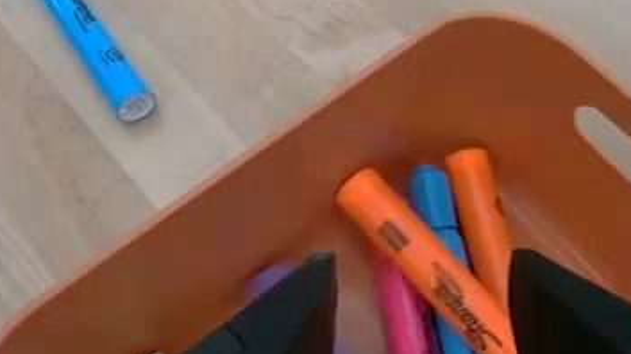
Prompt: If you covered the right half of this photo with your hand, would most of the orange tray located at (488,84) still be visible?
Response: no

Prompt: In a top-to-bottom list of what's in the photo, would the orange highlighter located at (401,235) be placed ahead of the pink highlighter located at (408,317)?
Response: yes

